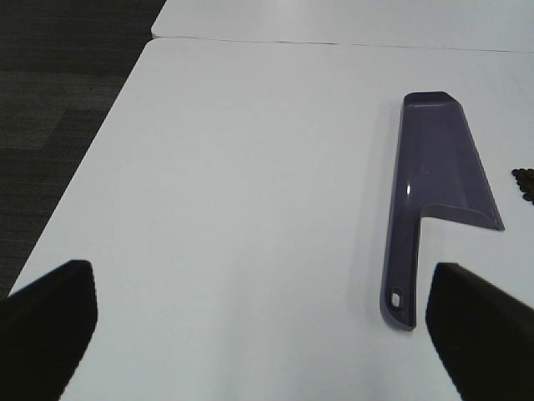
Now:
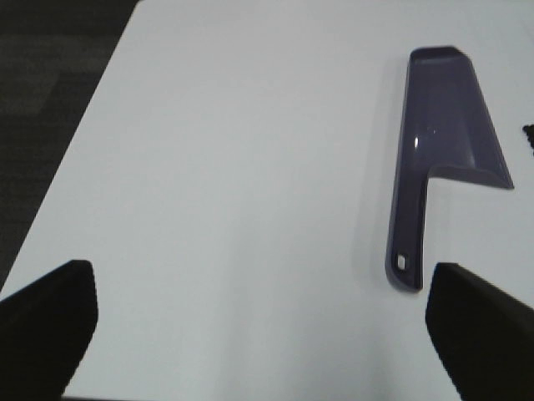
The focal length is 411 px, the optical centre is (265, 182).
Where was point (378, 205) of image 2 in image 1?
[372, 243]
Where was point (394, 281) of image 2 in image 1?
[388, 318]
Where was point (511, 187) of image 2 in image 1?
[502, 228]
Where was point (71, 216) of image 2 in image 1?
[70, 247]
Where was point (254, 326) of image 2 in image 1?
[247, 362]
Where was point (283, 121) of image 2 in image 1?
[281, 159]
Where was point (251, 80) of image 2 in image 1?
[251, 120]
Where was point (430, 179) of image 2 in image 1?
[422, 218]
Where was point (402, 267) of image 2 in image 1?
[396, 305]
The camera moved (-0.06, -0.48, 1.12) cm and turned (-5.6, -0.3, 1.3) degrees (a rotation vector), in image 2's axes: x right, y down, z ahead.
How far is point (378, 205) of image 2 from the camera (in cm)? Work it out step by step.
Match in image 1: (372, 243)
Lens distortion: small
Corrected for the turn = (372, 243) rotated by (5.6, 0.3, -1.3) degrees = (374, 200)
Parallax in y = 200 - 205 = -5 px, too small to triangulate
Depth by eye ≈ 40.9 cm
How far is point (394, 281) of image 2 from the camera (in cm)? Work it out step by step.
Match in image 1: (388, 318)
Lens distortion: small
Corrected for the turn = (388, 318) rotated by (5.6, 0.3, -1.3) degrees = (390, 272)
Parallax in y = 272 - 281 = -9 px, too small to triangulate
Depth by eye ≈ 35.9 cm
